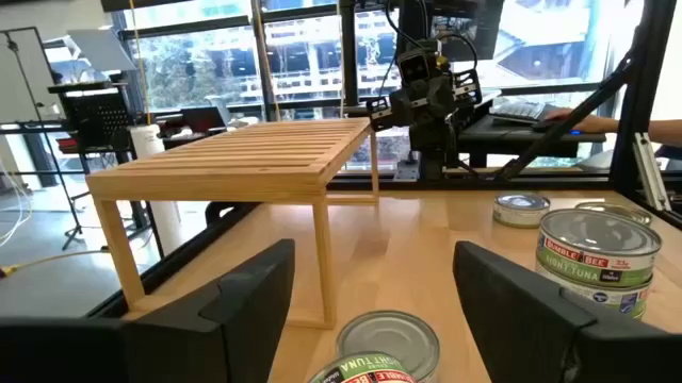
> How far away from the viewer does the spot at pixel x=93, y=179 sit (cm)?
Approx. 33.1 centimeters
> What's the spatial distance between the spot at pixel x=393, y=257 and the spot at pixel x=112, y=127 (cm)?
Approx. 236.8 centimeters
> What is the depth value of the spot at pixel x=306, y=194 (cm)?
Approx. 30.8 centimeters
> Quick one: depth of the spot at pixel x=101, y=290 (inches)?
Approx. 80.8 inches
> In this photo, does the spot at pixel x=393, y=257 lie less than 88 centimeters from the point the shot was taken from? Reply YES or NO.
YES
